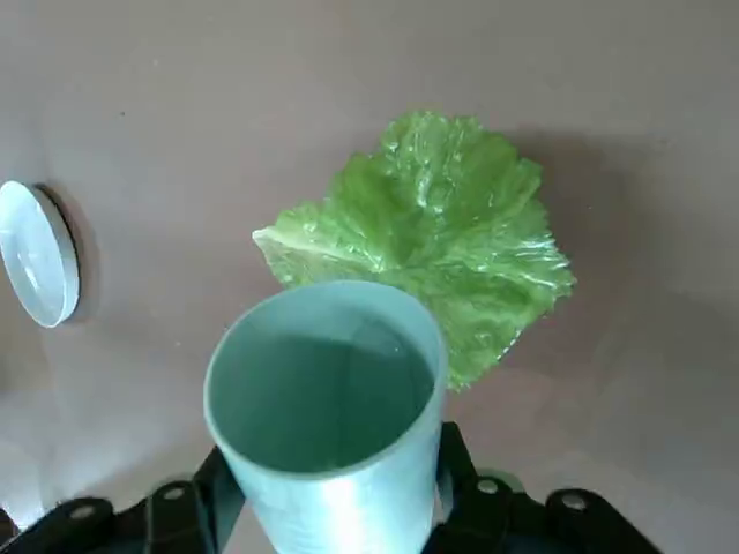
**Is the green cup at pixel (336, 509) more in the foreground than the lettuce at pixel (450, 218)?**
yes

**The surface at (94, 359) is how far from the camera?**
It's 56 cm away.

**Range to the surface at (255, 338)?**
Approximately 14 cm.

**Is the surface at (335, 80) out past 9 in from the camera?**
yes

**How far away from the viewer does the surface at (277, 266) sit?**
Estimated at 26 cm.

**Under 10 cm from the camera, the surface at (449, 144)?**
no

